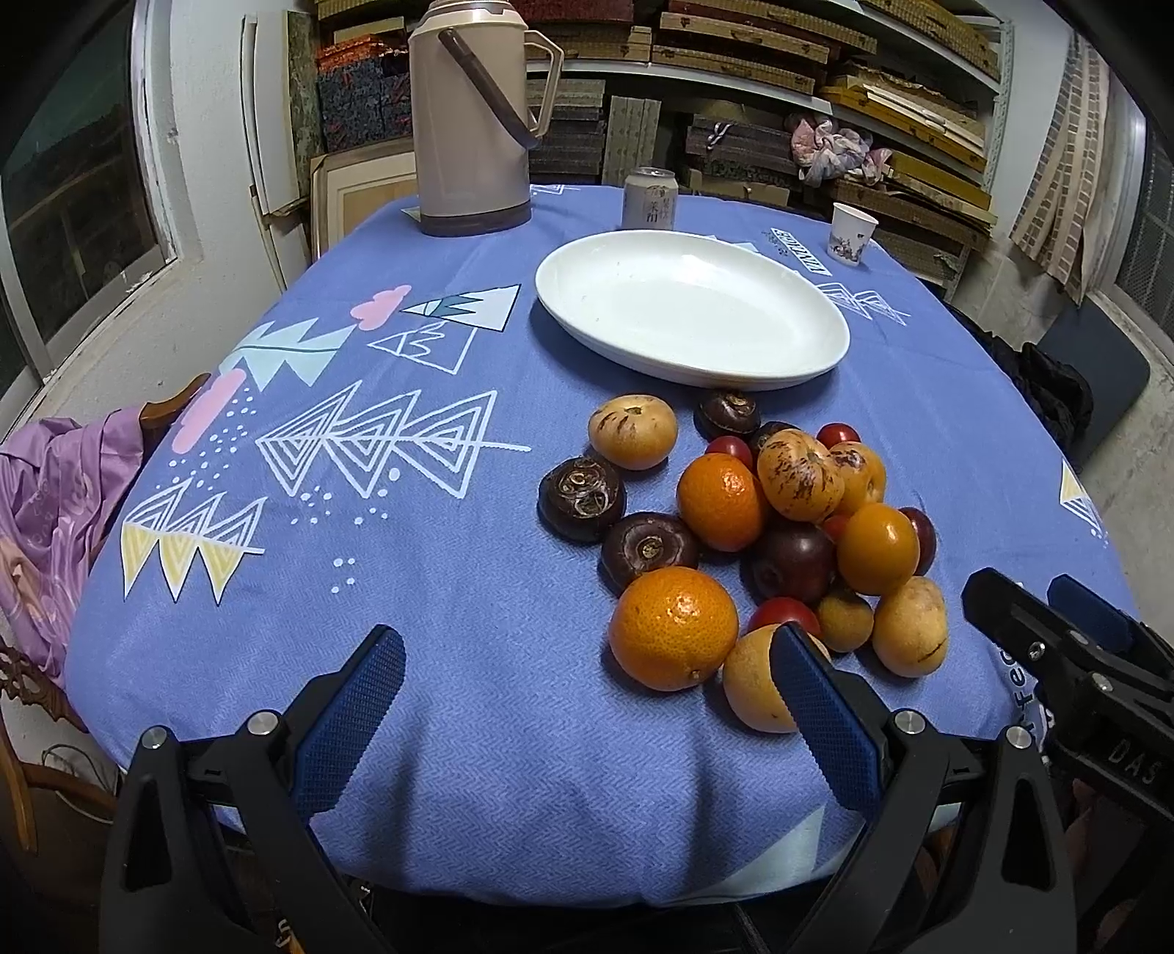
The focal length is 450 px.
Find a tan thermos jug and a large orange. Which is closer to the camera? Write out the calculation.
Tan thermos jug: at (472, 118), depth ≈ 37.4 cm
Large orange: at (671, 627), depth ≈ 14.3 cm
Depths: 14.3 < 37.4
Closer: large orange
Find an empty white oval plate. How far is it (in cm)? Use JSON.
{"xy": [690, 307], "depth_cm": 35.6}
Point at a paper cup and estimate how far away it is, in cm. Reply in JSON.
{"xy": [851, 232], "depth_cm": 48.0}
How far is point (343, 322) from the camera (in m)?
0.346
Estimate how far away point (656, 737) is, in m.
0.155
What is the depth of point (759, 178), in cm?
114.6
